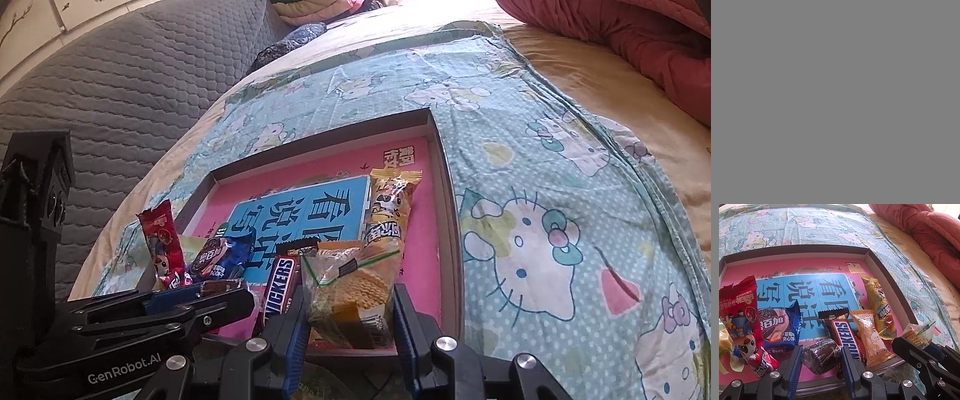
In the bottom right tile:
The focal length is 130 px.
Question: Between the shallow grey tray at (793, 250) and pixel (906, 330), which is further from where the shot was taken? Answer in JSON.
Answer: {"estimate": "shallow grey tray at (793, 250)"}

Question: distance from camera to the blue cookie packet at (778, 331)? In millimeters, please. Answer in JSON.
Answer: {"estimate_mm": 122}

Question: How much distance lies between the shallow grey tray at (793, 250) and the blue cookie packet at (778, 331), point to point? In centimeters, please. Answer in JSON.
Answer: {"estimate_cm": 16.5}

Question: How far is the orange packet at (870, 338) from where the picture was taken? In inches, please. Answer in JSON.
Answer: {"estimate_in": 5.7}

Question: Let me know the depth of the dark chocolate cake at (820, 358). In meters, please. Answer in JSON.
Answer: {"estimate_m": 0.101}

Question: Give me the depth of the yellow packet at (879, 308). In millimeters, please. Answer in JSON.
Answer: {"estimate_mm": 179}

